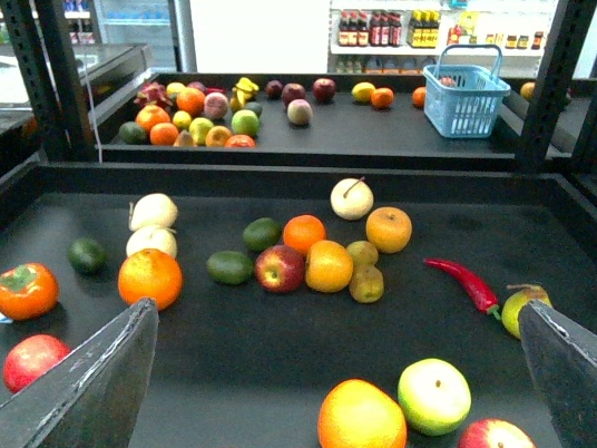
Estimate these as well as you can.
Would you say the spot at pixel (571, 173) or the spot at pixel (238, 89) is farther from the camera?
Answer:
the spot at pixel (238, 89)
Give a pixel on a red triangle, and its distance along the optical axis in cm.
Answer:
can't see any red triangle
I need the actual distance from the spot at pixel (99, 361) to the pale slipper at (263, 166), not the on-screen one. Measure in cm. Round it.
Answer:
no pale slipper in view
Locate a red apple and estimate the distance from the camera (cm).
Answer:
(280, 269), 71 centimetres
Where in the image can you see a red chilli?
Answer:
(475, 285)
Say the depth of the spot at pixel (493, 139). Measure in cm. Round it.
Answer:
128 centimetres
